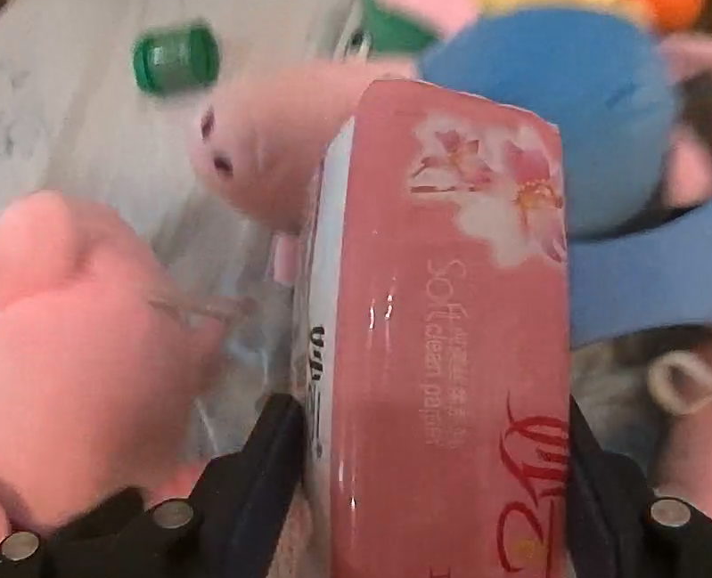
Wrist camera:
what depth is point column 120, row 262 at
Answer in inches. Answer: 5.1
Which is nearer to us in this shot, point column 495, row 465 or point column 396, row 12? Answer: point column 495, row 465
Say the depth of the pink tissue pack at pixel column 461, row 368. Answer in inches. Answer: 3.7
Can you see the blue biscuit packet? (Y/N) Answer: N.
